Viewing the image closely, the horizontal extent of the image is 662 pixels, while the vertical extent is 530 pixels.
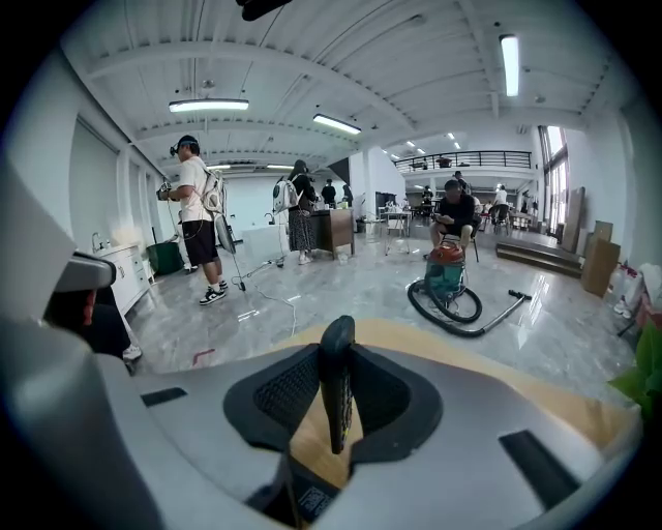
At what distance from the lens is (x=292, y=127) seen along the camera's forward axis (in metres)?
2.94

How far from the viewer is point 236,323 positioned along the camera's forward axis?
3.470ft

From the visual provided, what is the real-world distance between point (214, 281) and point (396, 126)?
188.73 inches

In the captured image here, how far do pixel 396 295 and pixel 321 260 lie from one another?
1.39 metres

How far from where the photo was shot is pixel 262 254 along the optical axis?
307.4 cm

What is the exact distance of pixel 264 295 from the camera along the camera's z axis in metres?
1.46

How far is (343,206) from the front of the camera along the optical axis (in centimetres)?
234.0

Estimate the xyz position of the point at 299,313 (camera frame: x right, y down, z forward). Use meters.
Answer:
(-0.260, 0.357, 1.169)

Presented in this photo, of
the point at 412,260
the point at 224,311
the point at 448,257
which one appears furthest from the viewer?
the point at 412,260

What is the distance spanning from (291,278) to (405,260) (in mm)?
1607

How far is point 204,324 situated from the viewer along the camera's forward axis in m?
1.03

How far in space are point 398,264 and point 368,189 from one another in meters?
3.28

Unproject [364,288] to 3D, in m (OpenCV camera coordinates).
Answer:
(0.302, 0.205, 1.477)

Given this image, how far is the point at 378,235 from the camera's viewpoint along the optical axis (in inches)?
167.61

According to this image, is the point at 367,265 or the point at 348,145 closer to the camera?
the point at 367,265

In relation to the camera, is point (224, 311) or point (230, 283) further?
point (230, 283)

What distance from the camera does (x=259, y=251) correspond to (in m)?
3.03

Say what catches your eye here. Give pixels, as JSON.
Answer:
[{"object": "remote control", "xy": [334, 383]}]
